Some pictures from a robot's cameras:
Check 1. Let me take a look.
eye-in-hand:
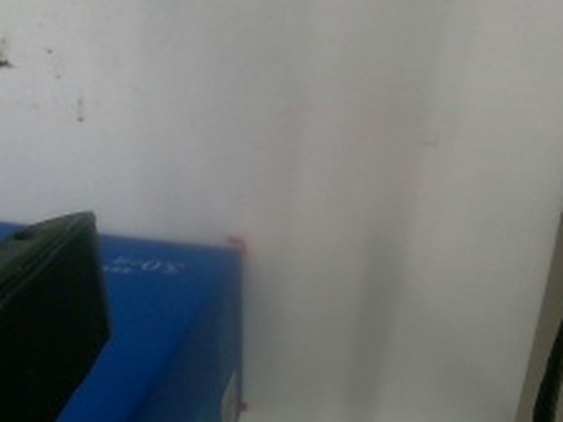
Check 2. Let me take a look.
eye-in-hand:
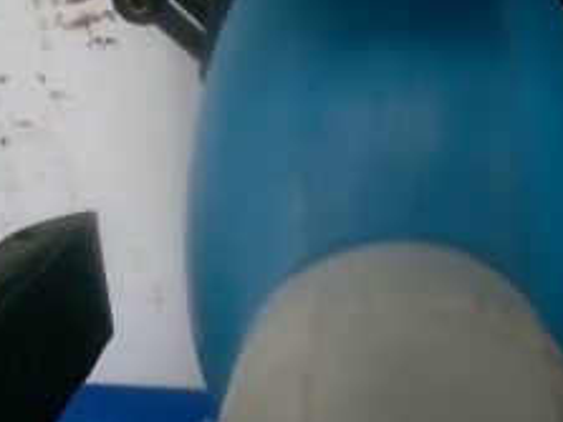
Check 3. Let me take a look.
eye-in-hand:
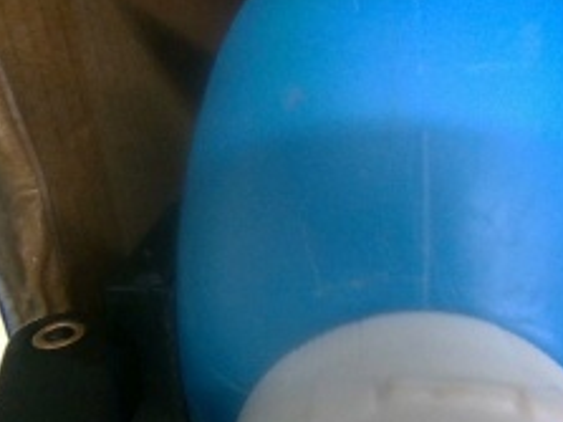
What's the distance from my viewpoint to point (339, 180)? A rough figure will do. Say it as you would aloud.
seven centimetres
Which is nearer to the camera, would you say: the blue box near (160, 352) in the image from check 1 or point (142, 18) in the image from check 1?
the blue box near (160, 352) in the image from check 1
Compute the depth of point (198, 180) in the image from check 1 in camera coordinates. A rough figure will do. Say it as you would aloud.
twenty-six centimetres
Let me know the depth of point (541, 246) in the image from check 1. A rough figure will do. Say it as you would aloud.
twenty-four centimetres
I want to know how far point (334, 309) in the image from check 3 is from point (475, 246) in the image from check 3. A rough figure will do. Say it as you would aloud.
two centimetres
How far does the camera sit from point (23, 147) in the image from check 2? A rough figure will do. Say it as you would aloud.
twenty-nine centimetres
